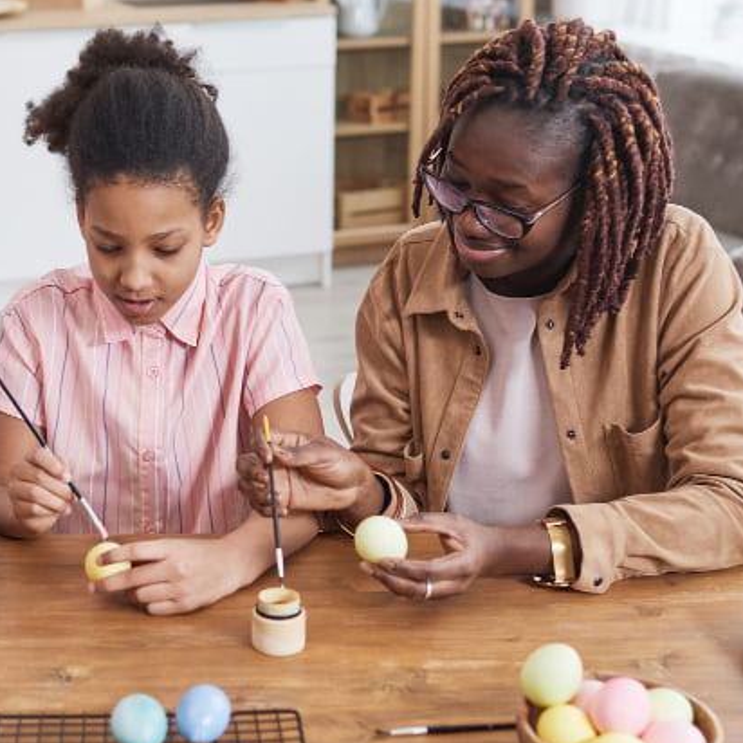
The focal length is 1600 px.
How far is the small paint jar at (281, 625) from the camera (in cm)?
154.8
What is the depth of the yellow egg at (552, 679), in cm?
137.0
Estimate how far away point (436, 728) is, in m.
1.404
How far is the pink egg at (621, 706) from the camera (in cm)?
132.4
